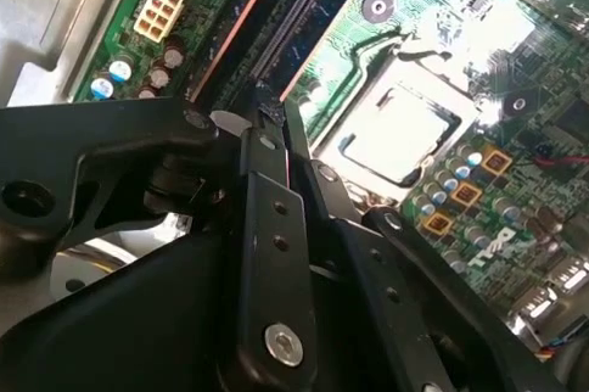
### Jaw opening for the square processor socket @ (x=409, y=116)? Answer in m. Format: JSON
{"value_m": 0.055}

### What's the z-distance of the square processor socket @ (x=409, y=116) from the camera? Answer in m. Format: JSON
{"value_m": 0.191}

